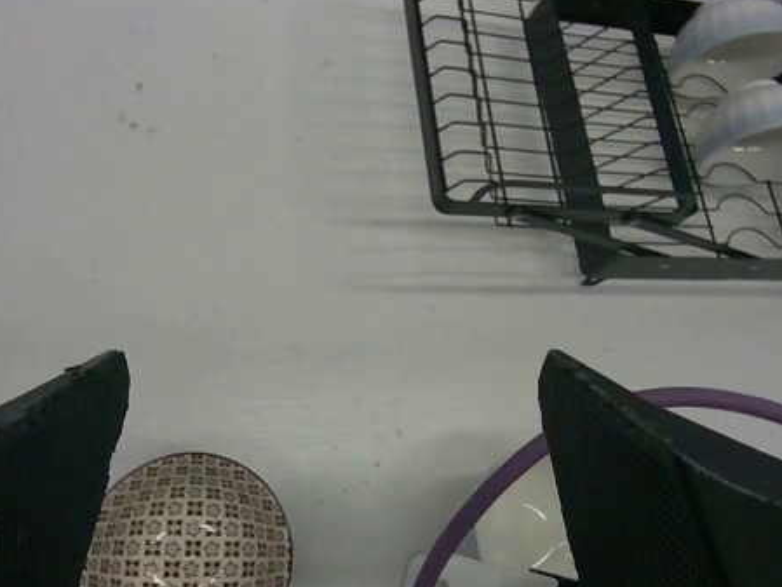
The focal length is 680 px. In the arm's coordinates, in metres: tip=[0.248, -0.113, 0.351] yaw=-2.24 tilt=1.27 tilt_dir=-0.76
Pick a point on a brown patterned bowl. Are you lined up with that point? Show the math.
Brown patterned bowl: at (190, 554)
Going straight down, the gripper lands at: (207, 526)
Offset right in the picture ≈ -0.008 m
Offset up in the picture ≈ -0.017 m
Picture right, in the arm's axes = (cos(yaw), sin(yaw)) = (cos(-2.24), sin(-2.24)) = (-0.620, -0.784)
Picture up, in the arm's axes = (-sin(yaw), cos(yaw)) = (0.784, -0.620)
Move = offset right * picture right + offset up * picture up = -0.008 * (-0.620, -0.784) + (-0.017) * (0.784, -0.620) = (-0.008, 0.017) m
New position = tip + move = (0.248, -0.113) + (-0.008, 0.017) = (0.240, -0.096) m
Length of the move = sqrt((-0.008)^2 + 0.017^2) = 0.019 m
Lined up (within 0.02 m)? 0.019 < 0.02, so yes
